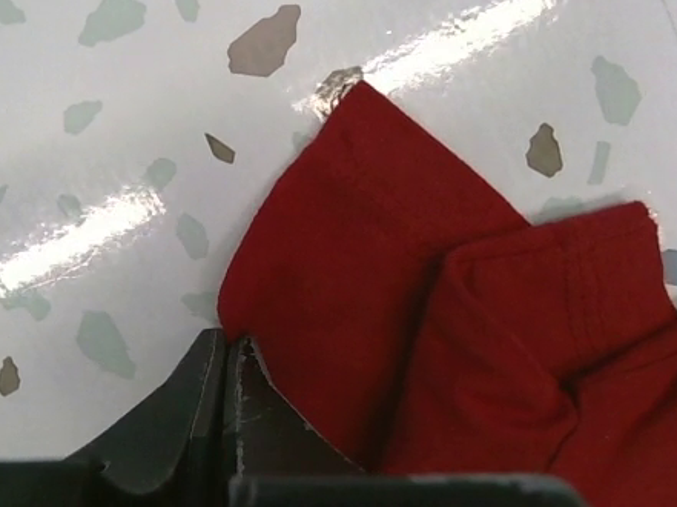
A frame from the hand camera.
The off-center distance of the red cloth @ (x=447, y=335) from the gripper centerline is 5.3cm to the right.
